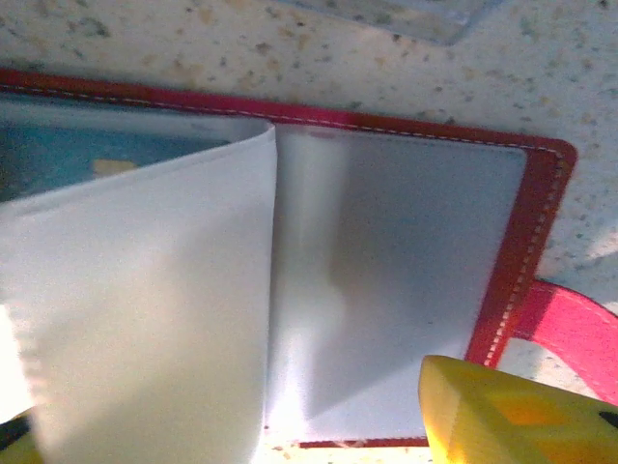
How far away does the pale pocket leaf at <145, 301> sit from the point where this was shot?
~6.1 centimeters
Let me know the depth of pixel <534, 43>.
~8.5 centimeters
Estimate the camera's range to the blue credit card at <59, 155>.
~7.8 centimeters
